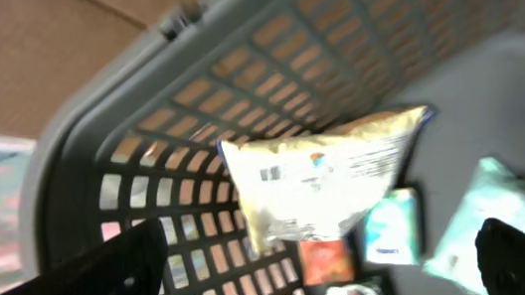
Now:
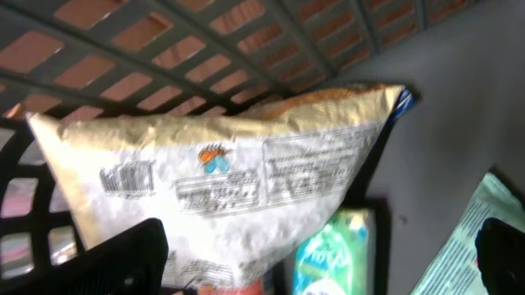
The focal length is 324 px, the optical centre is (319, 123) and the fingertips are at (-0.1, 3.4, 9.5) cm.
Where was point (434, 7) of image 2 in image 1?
[437, 56]
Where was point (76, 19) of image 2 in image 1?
[241, 82]
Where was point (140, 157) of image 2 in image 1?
[280, 160]
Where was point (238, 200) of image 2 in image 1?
[332, 183]
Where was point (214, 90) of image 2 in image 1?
[308, 120]
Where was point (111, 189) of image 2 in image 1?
[265, 179]
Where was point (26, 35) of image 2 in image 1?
[217, 92]
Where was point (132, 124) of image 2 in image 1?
[272, 142]
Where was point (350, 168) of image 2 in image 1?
[398, 160]
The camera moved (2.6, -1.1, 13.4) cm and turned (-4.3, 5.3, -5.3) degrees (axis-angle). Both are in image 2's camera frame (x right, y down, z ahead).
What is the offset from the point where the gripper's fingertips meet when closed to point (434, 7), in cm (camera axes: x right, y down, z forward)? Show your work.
Same point in image 1: (437, 56)
Lens distortion: small
Corrected for the turn = (437, 56) rotated by (4.3, -5.3, 5.3) degrees = (412, 42)
Shift in y = 42 - 7 = 35 px
Pixels from centre = 42 - 123 = -81 px
Depth = (focal length * move down - pixels from centre * move ahead) / shift = (324 * (-1.1) - (-81) * 13.4) / 35 = (-356.4 - (-1085.4)) / 35 = 729 / 35 = 20.8 cm
Right of the camera = (x - centre x) * depth / focal length = (434 - 319) * 20.8 / 324 = 7.4 cm
Down from the camera = (y - centre y) * depth / focal length = (7 - 123) * 20.8 / 324 = -7.4 cm
Offset = (right, down, depth) - fingertips = (7.4, -7.4, 20.8) - (-0.1, 3.4, 9.5) = (7.5, -10.8, 11.3) cm
Would closing now pinch that exact spot? no
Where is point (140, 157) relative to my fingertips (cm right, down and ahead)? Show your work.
Same point in image 1: (280, 160)
Lens distortion: small
Corrected for the turn = (280, 160) rotated by (4.3, -5.3, 5.3) degrees = (247, 131)
Shift in x = 247 - 140 = 107 px
Pixels from centre = 247 - 319 = -72 px
Depth = (focal length * move right - pixels from centre * move ahead) / shift = (324 * 2.6 - (-72) * 13.4) / 107 = (842.4 - (-964.8)) / 107 = 1807.2 / 107 = 16.9 cm
Right of the camera = (x - centre x) * depth / focal length = (140 - 319) * 16.9 / 324 = -9.3 cm
Down from the camera = (y - centre y) * depth / focal length = (157 - 123) * 16.9 / 324 = 1.8 cm
Offset = (right, down, depth) - fingertips = (-9.3, 1.8, 16.9) - (-0.1, 3.4, 9.5) = (-9.2, -1.6, 7.4) cm
Would closing now pinch that exact spot? no
